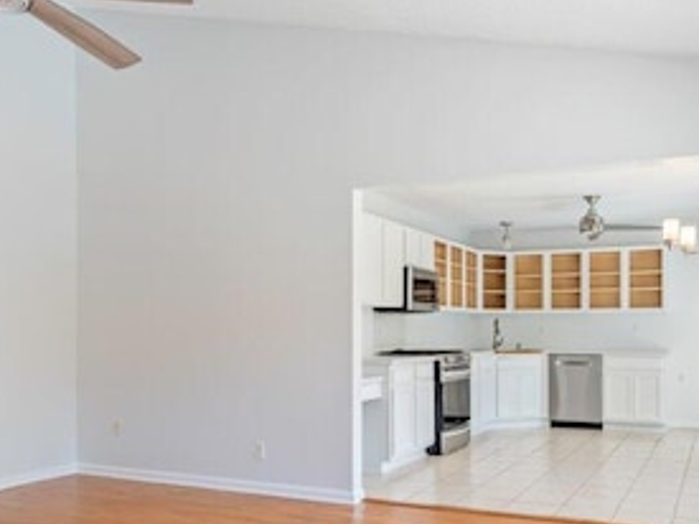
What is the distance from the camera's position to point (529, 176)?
4607 millimetres

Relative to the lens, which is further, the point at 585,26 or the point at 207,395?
the point at 207,395

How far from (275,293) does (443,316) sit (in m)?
3.66

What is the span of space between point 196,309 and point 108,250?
1031mm

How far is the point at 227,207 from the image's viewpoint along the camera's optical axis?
5.60m

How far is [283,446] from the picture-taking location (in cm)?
520

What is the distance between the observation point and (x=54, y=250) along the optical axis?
20.1ft

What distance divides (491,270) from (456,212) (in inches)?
57.0

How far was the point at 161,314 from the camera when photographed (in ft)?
19.1

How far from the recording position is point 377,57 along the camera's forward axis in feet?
16.6

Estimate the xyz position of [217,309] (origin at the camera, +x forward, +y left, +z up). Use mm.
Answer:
(5567, 983, -382)

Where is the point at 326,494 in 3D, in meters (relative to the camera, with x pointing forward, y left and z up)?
(4.97, 0.15, -1.65)

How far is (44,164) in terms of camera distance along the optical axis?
6.12 m

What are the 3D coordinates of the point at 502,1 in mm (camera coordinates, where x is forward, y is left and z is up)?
(3856, -814, 1345)

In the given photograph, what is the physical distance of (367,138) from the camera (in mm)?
5071

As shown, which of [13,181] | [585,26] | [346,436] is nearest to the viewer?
[585,26]

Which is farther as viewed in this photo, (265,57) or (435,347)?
(435,347)

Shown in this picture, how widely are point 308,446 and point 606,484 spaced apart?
227 cm

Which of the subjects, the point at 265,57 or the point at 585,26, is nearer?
the point at 585,26

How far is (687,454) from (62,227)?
5.87 m

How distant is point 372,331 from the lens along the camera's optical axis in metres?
7.02

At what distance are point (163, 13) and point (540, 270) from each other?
5274 millimetres

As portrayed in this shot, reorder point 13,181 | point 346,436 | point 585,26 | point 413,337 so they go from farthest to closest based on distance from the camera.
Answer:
point 413,337
point 13,181
point 346,436
point 585,26
